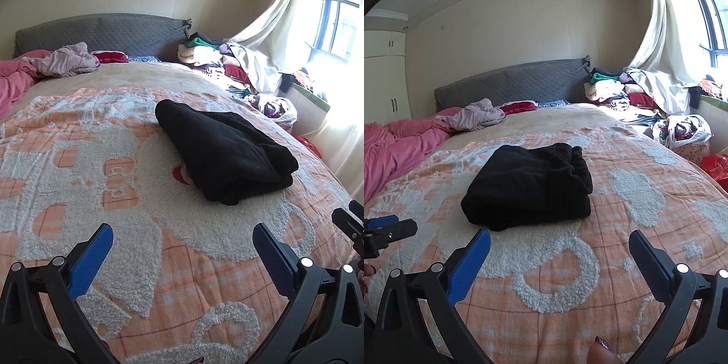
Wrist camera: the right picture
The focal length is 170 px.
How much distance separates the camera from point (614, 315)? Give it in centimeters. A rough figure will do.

Somewhere near 12 centimetres.

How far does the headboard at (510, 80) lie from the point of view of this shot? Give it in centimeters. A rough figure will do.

The depth is 187 centimetres.

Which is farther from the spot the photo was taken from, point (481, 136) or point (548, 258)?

Point (481, 136) is farther.

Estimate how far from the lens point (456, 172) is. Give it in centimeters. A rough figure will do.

Looks like 48 centimetres.

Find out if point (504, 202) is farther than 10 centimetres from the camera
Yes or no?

yes

